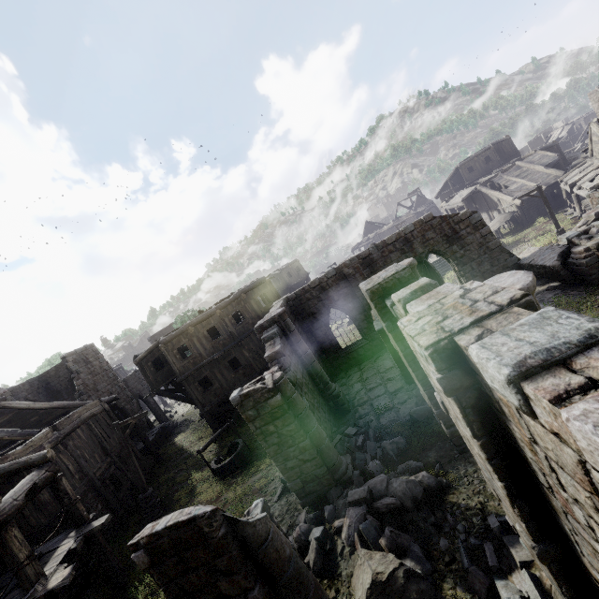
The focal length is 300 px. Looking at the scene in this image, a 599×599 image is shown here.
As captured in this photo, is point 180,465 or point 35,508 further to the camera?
point 180,465

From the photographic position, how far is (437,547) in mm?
6336

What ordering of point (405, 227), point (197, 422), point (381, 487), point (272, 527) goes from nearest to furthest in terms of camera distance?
point (272, 527) → point (381, 487) → point (405, 227) → point (197, 422)

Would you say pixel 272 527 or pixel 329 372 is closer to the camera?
pixel 272 527

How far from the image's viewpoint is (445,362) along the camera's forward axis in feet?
11.5

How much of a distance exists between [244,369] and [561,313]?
2110cm

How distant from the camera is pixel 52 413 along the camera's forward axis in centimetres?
1784

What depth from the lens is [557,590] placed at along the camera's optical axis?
4.26m

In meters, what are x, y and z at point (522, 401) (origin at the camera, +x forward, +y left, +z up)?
(2.37, -1.76, -0.81)

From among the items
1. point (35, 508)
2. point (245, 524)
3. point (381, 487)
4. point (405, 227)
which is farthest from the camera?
point (405, 227)

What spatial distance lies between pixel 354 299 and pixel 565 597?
15.0m

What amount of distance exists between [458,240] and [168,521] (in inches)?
727

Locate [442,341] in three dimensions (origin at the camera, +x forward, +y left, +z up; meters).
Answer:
(3.46, -1.65, -0.48)

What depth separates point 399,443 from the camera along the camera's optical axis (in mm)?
10320

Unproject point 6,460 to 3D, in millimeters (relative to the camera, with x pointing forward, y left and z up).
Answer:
(11023, 10800, -5942)

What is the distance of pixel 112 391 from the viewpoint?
89.5 ft

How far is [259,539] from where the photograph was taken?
4.60m

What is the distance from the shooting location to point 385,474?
8859 millimetres

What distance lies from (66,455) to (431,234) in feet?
71.4

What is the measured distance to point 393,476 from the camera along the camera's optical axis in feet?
28.2

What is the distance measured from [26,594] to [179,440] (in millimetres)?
18128

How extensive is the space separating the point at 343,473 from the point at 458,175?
5875 cm

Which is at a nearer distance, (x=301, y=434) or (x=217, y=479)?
(x=301, y=434)
